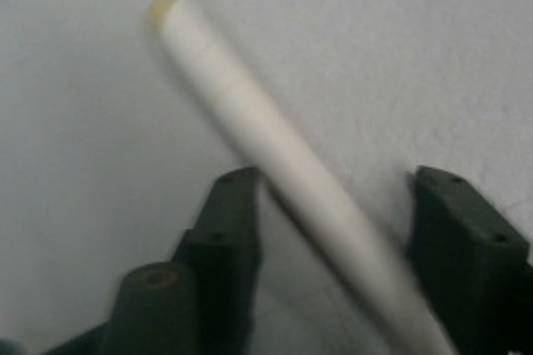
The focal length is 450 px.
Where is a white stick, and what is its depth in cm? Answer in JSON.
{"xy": [366, 259], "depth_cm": 10.2}
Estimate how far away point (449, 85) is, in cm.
11.2
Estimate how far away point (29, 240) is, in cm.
11.2
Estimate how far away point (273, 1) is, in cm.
11.5
